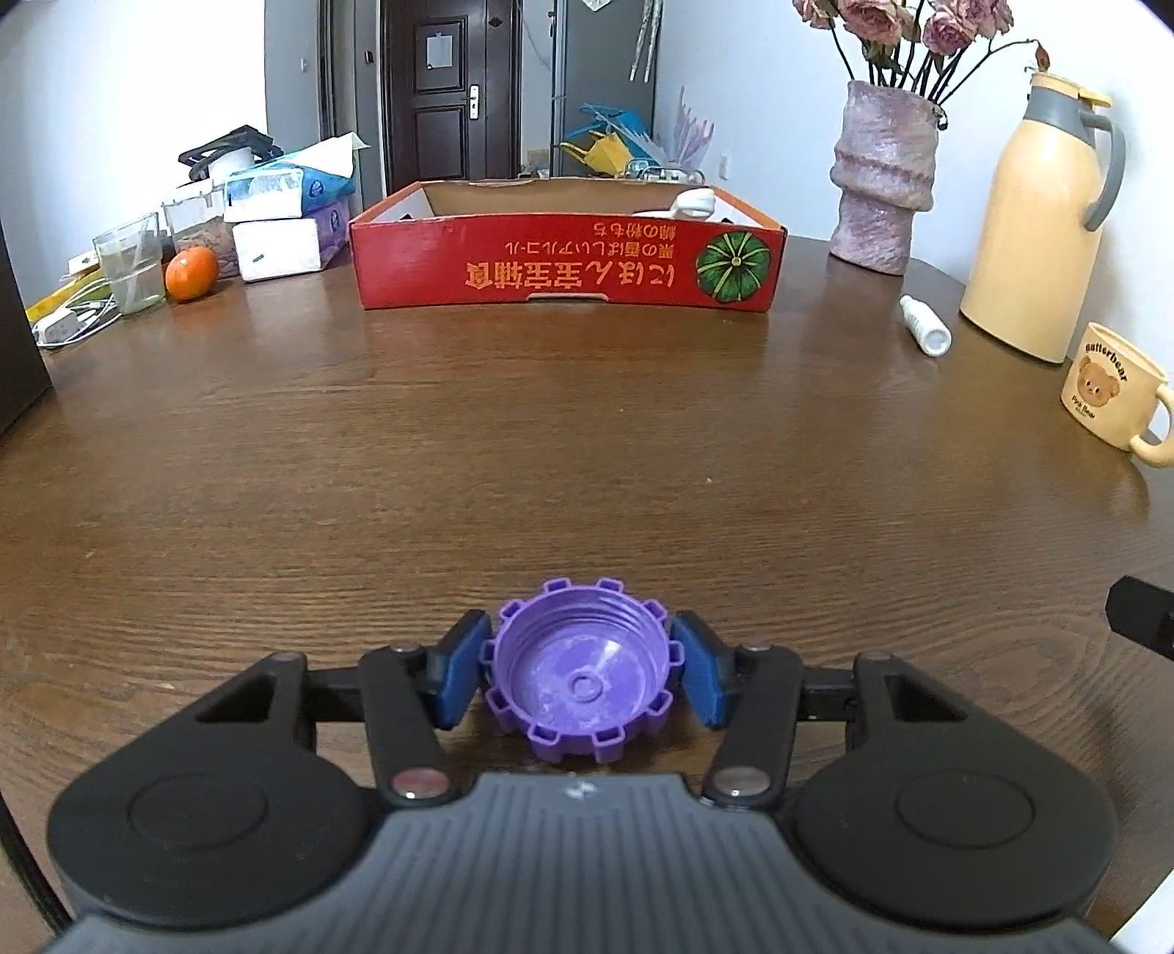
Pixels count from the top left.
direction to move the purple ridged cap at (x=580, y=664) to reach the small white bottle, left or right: right
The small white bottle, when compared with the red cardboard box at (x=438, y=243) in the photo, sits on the right.
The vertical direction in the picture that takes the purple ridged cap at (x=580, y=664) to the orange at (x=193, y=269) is up.
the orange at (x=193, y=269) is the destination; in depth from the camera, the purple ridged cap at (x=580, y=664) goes farther
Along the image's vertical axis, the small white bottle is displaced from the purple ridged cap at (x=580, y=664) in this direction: up.
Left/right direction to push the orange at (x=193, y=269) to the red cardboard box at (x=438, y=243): right.
